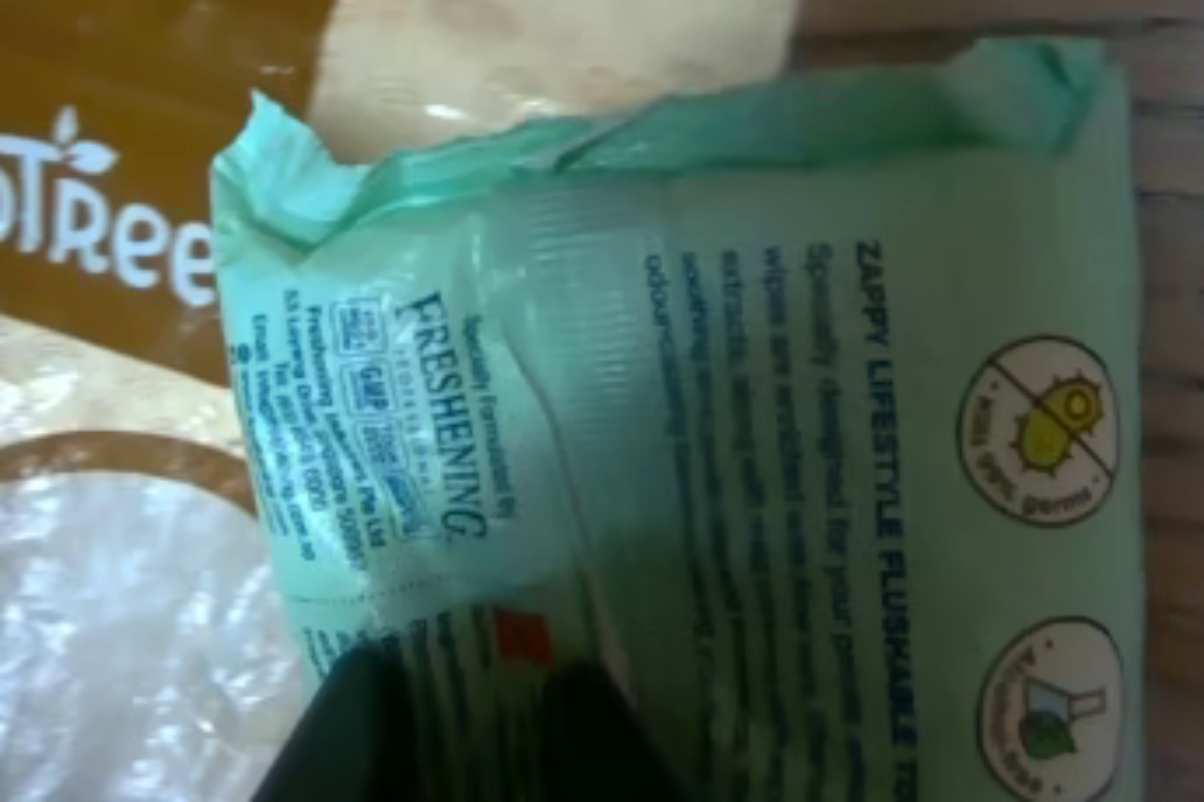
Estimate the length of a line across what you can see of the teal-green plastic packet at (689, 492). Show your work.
True size ≈ 6.7 cm
Endpoints: (260, 497), (1135, 487)
Size in pixels = √((1135 − 260)² + (497 − 487)²) = 875 px
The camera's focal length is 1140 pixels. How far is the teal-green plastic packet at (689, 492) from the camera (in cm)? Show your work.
Distance = focal length × true size / size in pixels = 1140 × 6.7 / 875 = 8.7 cm
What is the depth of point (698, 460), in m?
0.082
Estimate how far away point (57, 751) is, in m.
0.122
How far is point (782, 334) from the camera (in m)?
0.079
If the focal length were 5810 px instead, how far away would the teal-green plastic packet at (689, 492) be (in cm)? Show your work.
Distance = focal length × true size / size in pixels = 5810 × 6.7 / 875 = 44.5 cm
